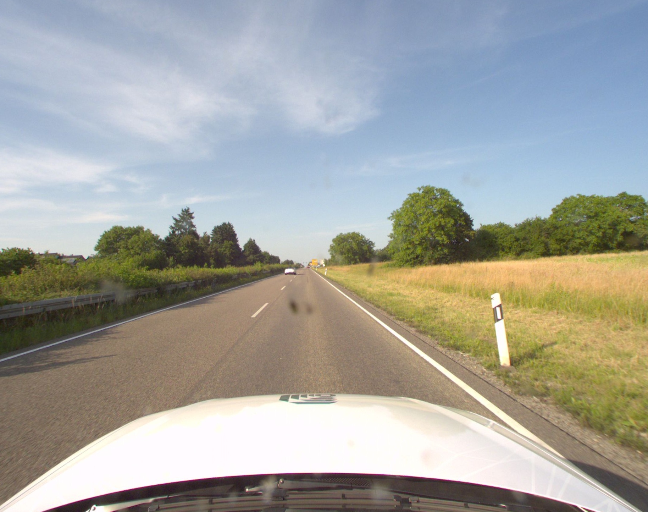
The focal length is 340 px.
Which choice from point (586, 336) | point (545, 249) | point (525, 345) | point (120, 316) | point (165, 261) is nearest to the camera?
point (525, 345)

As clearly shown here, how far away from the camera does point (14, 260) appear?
28.2 m

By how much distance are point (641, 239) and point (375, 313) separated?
66.8 m

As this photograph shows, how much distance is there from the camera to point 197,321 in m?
9.42

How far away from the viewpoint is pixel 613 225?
55.5 meters

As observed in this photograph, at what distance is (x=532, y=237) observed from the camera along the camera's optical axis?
5506 cm

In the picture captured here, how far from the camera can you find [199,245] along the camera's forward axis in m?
78.2

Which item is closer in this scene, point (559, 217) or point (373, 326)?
point (373, 326)

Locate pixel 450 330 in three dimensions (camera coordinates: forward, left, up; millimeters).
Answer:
(8220, -2925, -1718)

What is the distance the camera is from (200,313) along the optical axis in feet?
37.0

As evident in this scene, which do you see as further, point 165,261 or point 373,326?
point 165,261

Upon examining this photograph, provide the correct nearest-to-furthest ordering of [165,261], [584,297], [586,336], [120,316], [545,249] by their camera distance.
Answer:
[586,336] → [584,297] → [120,316] → [545,249] → [165,261]

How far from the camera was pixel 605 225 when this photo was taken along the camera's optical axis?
181 ft

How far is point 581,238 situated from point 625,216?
21.8 feet

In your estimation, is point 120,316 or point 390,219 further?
point 390,219

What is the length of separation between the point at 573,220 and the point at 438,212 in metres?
24.3

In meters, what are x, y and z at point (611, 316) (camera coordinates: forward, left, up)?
(8.20, -6.47, -1.36)

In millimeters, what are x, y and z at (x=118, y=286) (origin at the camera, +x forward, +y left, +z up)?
(11561, 7216, -1051)

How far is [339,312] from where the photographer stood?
1097cm

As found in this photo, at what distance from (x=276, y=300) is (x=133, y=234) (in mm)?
66101

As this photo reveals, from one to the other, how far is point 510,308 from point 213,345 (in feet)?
30.7

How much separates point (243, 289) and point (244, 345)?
17170mm

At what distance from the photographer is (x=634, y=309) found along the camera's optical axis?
777 cm
